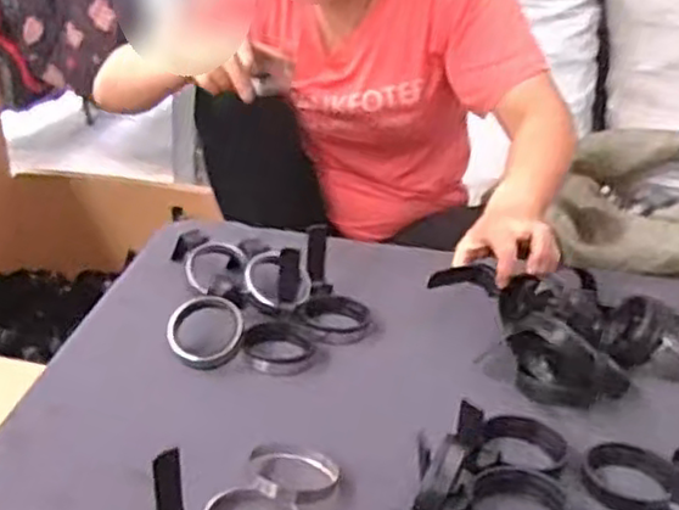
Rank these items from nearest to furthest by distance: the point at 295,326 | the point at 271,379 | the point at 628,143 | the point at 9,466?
the point at 9,466 < the point at 271,379 < the point at 295,326 < the point at 628,143

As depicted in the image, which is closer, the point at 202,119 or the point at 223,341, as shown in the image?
the point at 223,341

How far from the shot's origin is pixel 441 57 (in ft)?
3.649

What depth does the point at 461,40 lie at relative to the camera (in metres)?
1.081

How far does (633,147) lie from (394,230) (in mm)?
346

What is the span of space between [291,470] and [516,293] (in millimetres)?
325

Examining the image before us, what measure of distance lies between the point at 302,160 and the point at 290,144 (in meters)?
0.032

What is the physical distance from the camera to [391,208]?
1258mm

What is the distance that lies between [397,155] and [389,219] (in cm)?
10.6

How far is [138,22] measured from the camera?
232.2 centimetres

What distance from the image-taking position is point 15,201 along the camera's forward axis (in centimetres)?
145.1

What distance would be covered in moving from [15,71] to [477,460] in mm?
2278

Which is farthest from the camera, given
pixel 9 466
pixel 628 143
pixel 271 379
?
pixel 628 143

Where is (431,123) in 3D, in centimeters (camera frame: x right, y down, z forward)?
(12.3, -18.2, 120.2)

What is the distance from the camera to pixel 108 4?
234.4cm

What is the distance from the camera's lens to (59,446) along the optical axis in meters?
0.612

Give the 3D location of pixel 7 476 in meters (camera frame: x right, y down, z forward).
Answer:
(-0.251, 0.168, 0.573)

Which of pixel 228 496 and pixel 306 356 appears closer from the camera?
pixel 228 496

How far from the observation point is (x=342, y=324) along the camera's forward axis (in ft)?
2.734

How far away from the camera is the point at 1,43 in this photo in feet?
7.940

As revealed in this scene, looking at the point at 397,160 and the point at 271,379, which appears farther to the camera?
the point at 397,160

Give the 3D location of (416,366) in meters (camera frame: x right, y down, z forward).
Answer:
(0.072, 0.109, 0.793)

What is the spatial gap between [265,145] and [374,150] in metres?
0.158
